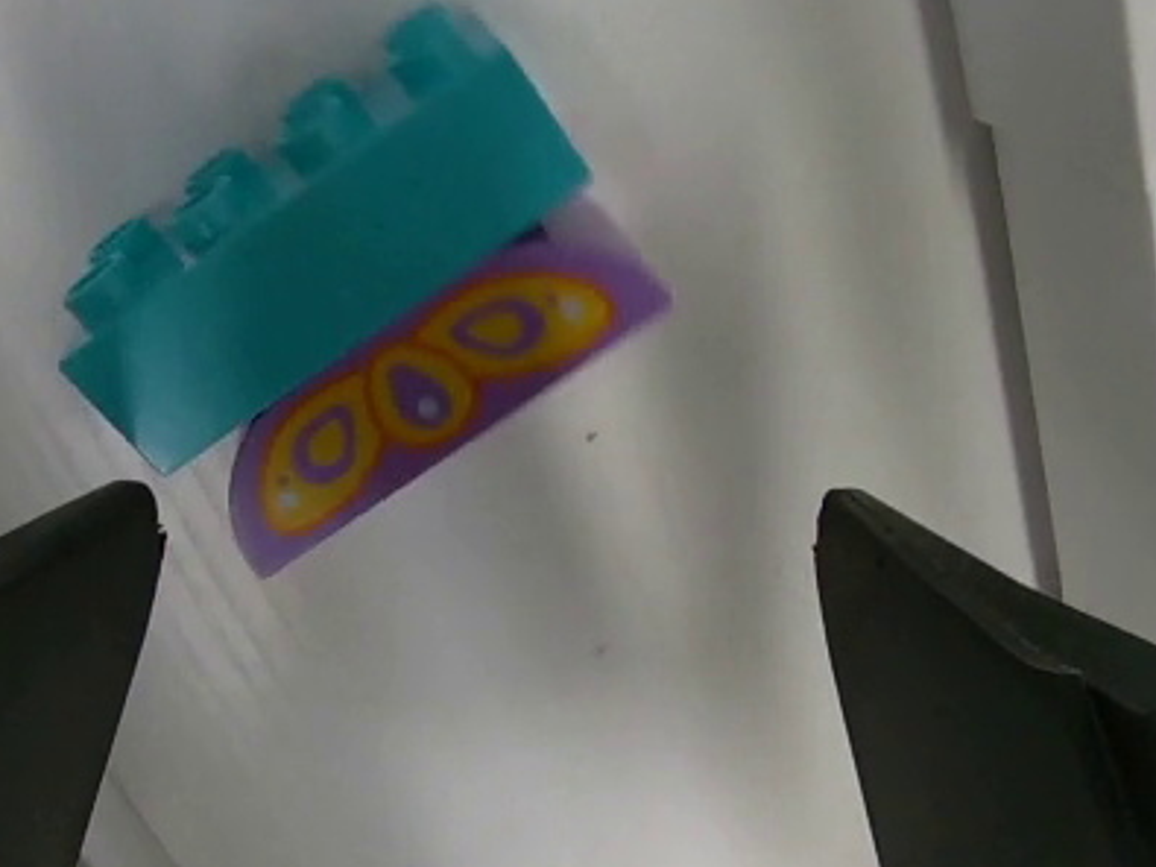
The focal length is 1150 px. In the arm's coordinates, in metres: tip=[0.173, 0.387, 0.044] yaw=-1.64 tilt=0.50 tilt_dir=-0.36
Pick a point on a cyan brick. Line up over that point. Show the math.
Cyan brick: pixel (323, 241)
Spot straight below the gripper: (460, 416)
Error right in the image ≈ -0.018 m
Error up in the image ≈ 0.037 m
Image right, in the arm's axes = (cos(yaw), sin(yaw)) = (cos(-1.64), sin(-1.64)) = (-0.069, -0.998)
Image up, in the arm's axes = (-sin(yaw), cos(yaw)) = (0.998, -0.069)
Move = error right × image right + error up × image up = -0.018 × (-0.069, -0.998) + 0.037 × (0.998, -0.069) = (0.038, 0.015) m
Target = tip + move = (0.173, 0.387) + (0.038, 0.015) = (0.211, 0.402) m
Length of the move = √(0.038² + 0.015²) = 0.041 m
Already lined up (within 0.02 m)? 0.041 ≥ 0.02, so no
